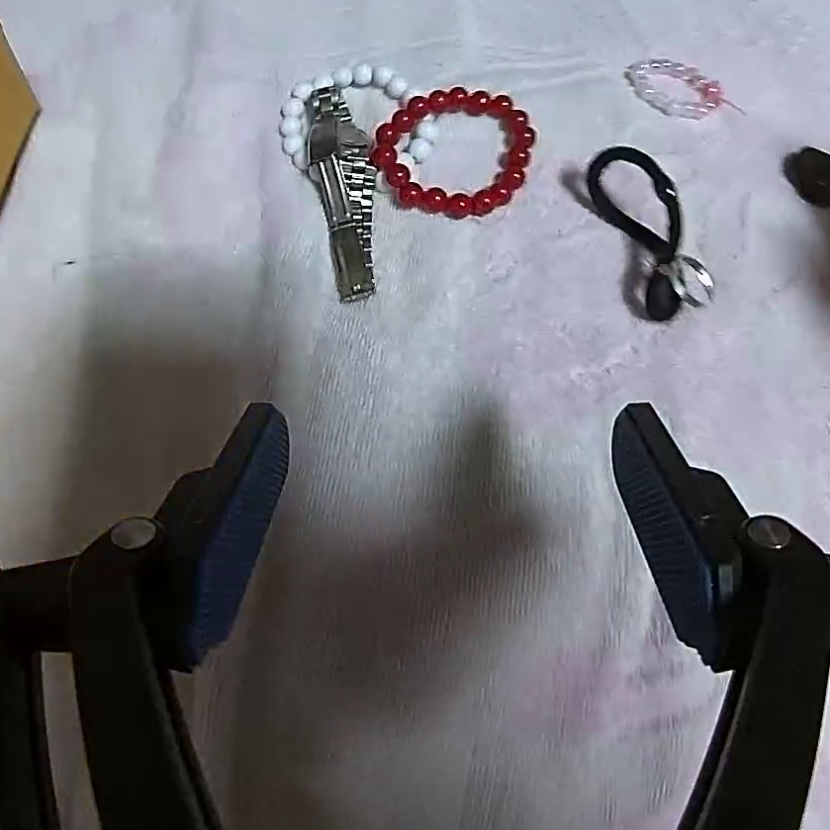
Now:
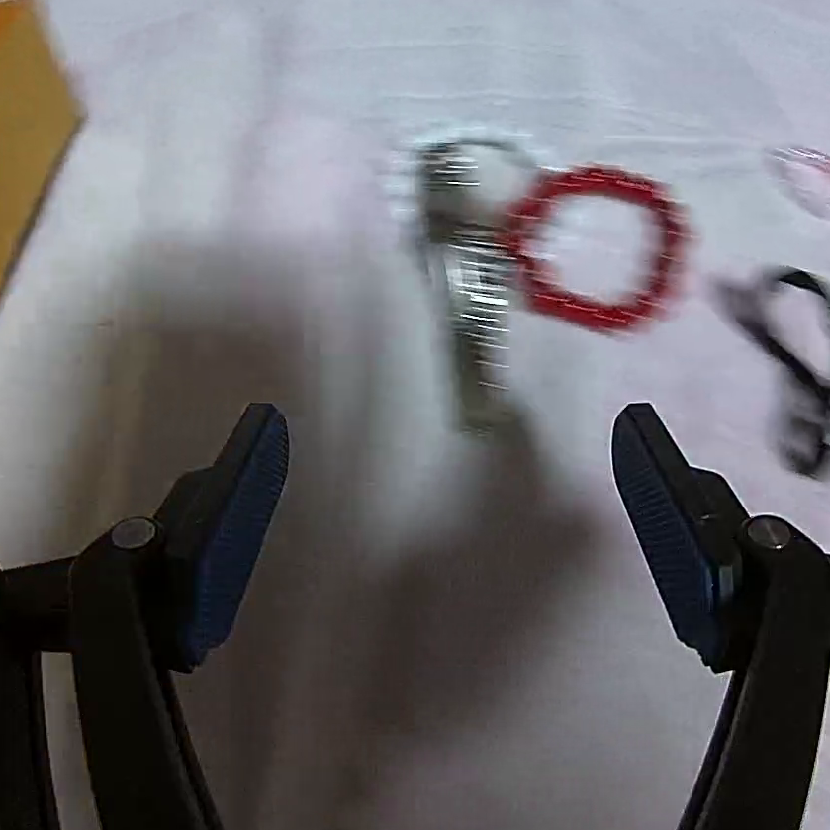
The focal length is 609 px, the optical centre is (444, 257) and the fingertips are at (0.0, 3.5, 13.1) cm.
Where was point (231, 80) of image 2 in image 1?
[161, 65]
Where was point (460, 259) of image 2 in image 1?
[338, 173]
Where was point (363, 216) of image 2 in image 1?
[266, 153]
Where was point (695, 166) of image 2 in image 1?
[552, 83]
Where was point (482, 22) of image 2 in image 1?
out of view
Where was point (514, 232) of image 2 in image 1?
[384, 148]
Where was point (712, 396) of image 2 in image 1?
[559, 262]
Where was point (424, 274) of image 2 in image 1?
[312, 189]
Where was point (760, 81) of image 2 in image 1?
[628, 12]
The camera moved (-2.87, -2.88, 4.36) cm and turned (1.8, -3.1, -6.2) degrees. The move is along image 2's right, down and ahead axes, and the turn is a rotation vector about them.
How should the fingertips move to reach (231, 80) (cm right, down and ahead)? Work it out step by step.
Match in image 1: (161, 65)
Lens distortion: too large to triangulate
Depth by eye: about 25.0 cm
Right of the camera: about -9.4 cm
Down from the camera: about -7.9 cm
Offset = (right, down, depth) - fingertips = (-9.4, -7.9, 25.0) - (0.0, 3.5, 13.1) = (-9.4, -11.4, 11.9) cm
Between the fingers? no
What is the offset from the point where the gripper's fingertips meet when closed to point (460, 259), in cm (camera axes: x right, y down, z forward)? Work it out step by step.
Match in image 1: (338, 173)
Lens distortion: small
With the camera's turn undone = (338, 173) rotated by (-1.8, 3.1, 6.2) degrees = (380, 184)
Parallax in x = 380 - 460 = -80 px
Pixels from centre = 380 - 444 = -64 px
Depth = (focal length * move right - pixels from centre * move ahead) / parallax = (609 * (-2.87) - (-64) * 4.36) / (-80) = (-1747.83 - (-279.04)) / (-80) = -1468.79 / (-80) = 18.4 cm
Right of the camera = (x - centre x) * depth / focal length = (460 - 444) * 18.4 / 609 = 0.5 cm
Down from the camera = (y - centre y) * depth / focal length = (259 - 257) * 18.4 / 609 = 0.1 cm
Offset = (right, down, depth) - fingertips = (0.5, 0.1, 18.4) - (0.0, 3.5, 13.1) = (0.5, -3.4, 5.3) cm
Between the fingers? no
